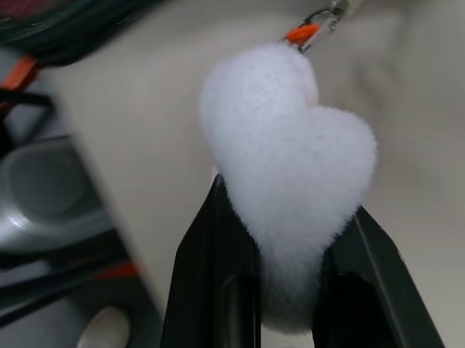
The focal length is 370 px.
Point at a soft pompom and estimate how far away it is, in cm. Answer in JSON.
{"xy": [292, 167], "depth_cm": 5.9}
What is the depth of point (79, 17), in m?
0.15
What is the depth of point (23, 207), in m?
0.30
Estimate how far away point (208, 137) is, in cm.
7.8
